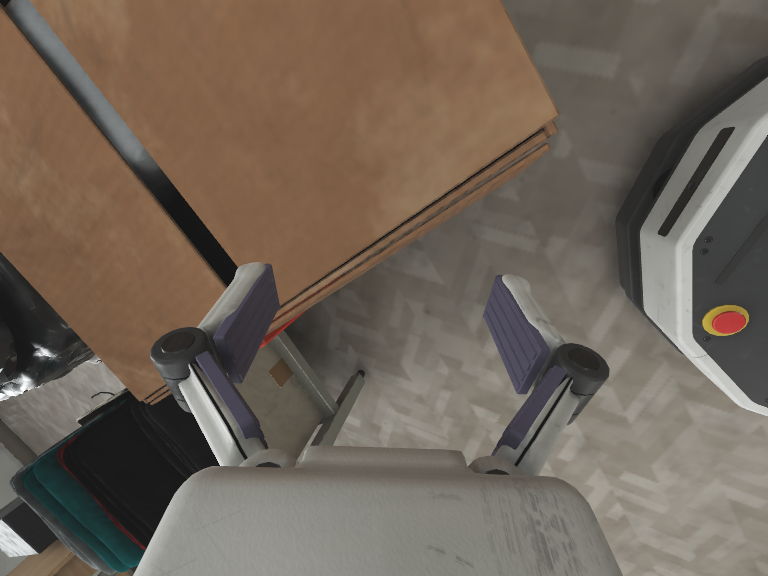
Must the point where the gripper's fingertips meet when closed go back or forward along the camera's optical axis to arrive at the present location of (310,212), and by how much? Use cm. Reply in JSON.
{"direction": "forward", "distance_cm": 5.8}

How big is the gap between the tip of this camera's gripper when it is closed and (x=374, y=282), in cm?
68.8

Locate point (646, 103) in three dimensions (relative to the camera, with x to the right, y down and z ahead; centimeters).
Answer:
(47.2, -33.2, 53.7)

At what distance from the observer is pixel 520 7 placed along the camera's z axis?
536mm

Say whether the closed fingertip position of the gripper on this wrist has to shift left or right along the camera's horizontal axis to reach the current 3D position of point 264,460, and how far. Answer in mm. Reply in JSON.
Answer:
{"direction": "left", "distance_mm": 25}

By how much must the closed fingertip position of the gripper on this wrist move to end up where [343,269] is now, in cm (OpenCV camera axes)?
(-2.8, -1.4, 6.9)

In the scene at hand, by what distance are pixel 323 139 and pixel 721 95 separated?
2.063 ft

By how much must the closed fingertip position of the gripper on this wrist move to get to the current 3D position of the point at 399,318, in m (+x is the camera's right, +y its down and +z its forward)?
(0.044, 0.085, 0.708)

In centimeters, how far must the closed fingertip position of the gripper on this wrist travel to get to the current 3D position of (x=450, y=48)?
12.0

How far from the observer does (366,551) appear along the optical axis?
0.140 feet

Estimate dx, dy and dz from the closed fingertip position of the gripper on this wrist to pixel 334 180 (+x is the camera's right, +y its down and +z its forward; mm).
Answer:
(-30, -67, 46)

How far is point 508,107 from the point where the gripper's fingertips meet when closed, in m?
0.108

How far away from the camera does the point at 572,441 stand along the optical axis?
836mm

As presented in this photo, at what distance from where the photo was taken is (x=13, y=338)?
45.9 centimetres

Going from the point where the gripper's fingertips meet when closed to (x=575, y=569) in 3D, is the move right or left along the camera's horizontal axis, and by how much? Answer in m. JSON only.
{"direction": "right", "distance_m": 0.027}

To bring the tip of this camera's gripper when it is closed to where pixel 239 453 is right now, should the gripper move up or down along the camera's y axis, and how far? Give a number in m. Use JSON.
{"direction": "down", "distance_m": 0.039}

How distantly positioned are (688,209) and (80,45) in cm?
63.4

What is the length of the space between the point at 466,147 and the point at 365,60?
69 mm

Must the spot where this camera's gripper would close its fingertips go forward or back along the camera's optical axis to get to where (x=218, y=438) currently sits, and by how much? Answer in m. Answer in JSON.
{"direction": "back", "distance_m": 0.062}

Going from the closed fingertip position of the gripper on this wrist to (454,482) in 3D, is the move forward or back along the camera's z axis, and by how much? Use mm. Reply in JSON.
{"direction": "back", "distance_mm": 85}
